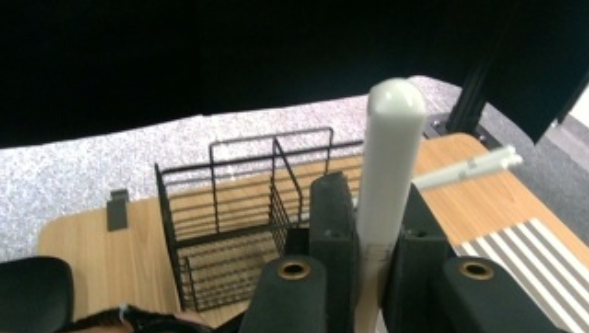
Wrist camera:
**Find how much deeper the spot at <175, 48> is than the white stick seen at <385, 184> in this image. [centimetres]**
107.7 centimeters.

**I'd like the distance from the camera to the spot at <387, 19>. [centimetres]**
134.3 centimeters.

**From the camera, how far is the spot at <232, 83>? [centimetres]**
129.3 centimeters.

**What's the depth to the spot at <400, 308>? [centimetres]**
7.6 centimeters.

